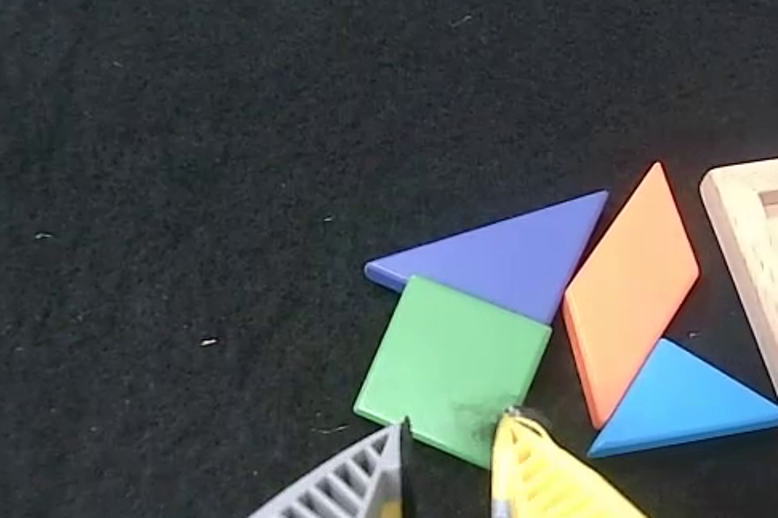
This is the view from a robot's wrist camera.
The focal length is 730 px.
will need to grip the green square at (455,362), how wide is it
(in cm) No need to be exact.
About 3 centimeters
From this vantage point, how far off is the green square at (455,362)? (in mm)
About 160 millimeters
